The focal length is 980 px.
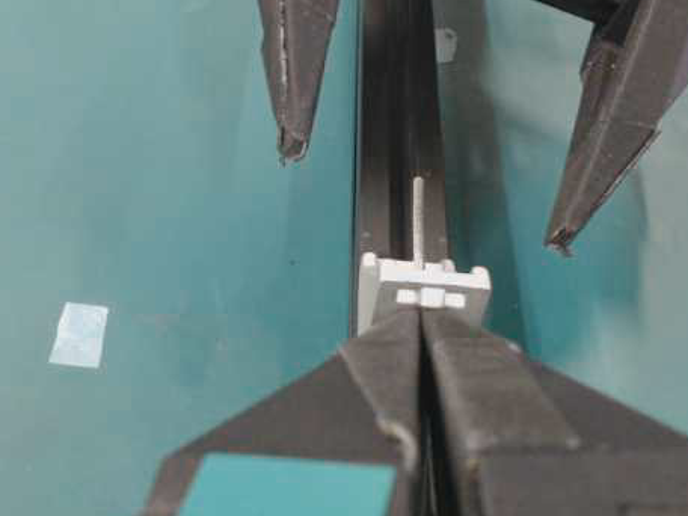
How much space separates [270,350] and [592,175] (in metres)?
0.09

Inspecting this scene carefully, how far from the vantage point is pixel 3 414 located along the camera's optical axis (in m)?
0.21

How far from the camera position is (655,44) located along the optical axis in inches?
6.95

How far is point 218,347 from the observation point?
229mm

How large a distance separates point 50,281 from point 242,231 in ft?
0.16

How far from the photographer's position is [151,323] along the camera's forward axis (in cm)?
23.2

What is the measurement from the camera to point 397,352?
0.396 feet

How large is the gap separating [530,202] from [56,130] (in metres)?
0.13

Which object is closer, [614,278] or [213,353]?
[213,353]

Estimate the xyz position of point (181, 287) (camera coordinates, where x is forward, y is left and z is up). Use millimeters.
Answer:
(240, 39, -7)

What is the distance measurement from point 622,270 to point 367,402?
18.0 cm

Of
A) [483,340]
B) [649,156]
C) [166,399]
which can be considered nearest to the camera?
[483,340]

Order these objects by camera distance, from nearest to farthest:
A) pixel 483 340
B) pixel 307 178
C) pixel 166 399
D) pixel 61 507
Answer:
pixel 483 340 < pixel 61 507 < pixel 166 399 < pixel 307 178

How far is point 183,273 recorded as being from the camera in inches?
9.58

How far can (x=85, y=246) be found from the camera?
24.5cm

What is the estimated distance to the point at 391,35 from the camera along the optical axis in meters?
0.26

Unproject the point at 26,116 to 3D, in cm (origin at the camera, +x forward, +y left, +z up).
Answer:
(27.5, 8.7, 3.8)

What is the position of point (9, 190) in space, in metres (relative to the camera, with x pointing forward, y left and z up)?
(0.255, 0.085, 0.017)

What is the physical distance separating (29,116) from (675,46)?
0.18 m

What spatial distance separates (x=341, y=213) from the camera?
0.26 metres

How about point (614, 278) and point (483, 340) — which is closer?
point (483, 340)

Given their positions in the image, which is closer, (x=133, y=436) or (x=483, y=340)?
(x=483, y=340)
